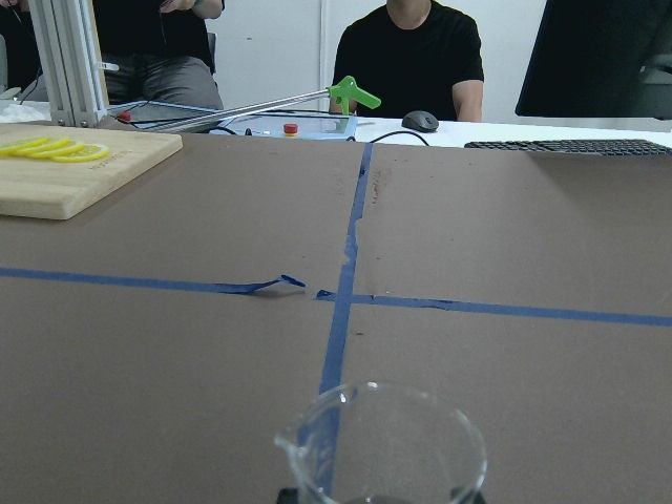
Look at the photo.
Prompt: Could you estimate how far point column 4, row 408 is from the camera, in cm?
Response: 21.9cm

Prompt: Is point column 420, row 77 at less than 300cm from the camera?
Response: Yes

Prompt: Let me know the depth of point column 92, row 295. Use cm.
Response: 30.6cm

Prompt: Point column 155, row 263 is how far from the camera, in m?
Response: 0.347m

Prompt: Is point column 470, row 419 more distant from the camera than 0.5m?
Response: No

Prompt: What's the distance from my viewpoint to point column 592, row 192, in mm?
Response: 517mm

